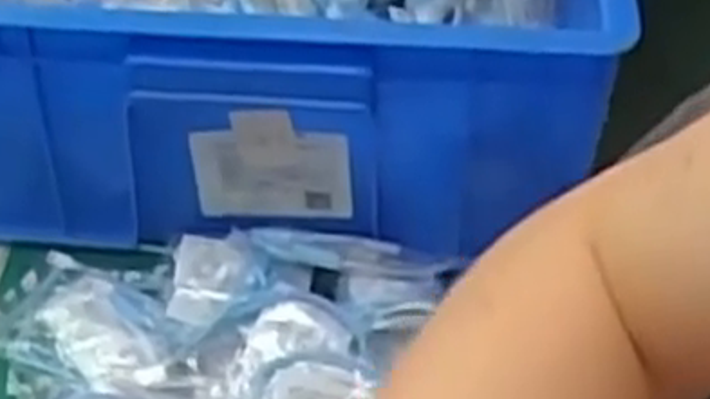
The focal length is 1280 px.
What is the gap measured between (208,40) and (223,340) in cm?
14.7

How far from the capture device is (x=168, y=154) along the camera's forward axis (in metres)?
0.639

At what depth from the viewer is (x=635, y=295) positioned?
34.6 cm

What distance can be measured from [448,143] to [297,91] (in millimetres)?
95

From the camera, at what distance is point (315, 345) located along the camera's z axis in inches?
23.80

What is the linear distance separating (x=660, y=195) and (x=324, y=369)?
0.254 meters

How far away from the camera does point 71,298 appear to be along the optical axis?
64.2 centimetres

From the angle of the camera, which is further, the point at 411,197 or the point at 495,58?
the point at 411,197

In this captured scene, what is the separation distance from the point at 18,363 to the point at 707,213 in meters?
0.390

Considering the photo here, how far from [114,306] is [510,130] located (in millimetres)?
213

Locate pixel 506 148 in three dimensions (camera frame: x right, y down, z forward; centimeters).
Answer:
(7.5, -2.6, 65.2)

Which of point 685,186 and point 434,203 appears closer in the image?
point 685,186

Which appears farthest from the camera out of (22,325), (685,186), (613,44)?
(22,325)

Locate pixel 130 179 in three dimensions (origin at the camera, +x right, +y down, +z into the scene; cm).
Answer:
(-11.5, -1.0, 65.2)

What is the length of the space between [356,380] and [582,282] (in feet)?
0.749

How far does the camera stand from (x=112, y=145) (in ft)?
2.073

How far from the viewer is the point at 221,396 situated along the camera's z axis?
597 millimetres

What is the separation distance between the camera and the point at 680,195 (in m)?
0.334

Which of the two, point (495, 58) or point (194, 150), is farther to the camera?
point (194, 150)

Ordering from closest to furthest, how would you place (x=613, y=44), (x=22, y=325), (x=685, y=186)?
(x=685, y=186), (x=613, y=44), (x=22, y=325)

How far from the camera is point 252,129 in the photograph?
624 millimetres

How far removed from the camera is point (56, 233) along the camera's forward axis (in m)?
0.678

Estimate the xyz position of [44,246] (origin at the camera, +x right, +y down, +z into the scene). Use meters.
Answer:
(-0.168, 0.026, 0.683)
